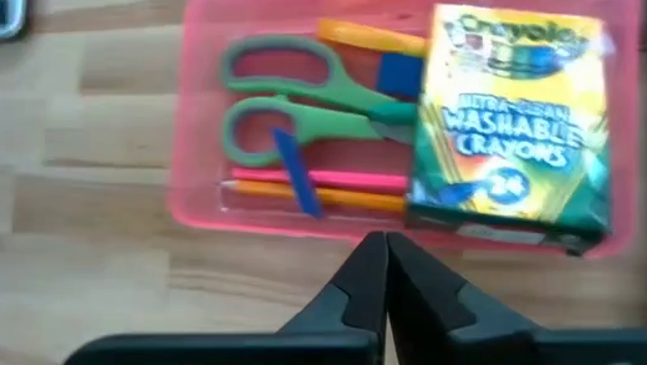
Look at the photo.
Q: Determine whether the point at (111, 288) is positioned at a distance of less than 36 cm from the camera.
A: Yes
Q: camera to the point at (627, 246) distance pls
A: 18.1 cm
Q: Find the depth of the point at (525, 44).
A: 16.3 cm
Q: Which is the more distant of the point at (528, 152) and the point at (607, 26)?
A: The point at (607, 26)
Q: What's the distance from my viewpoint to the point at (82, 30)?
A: 27.1 cm
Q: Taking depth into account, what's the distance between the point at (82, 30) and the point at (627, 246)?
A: 34.1 cm
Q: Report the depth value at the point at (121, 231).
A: 25.3 cm
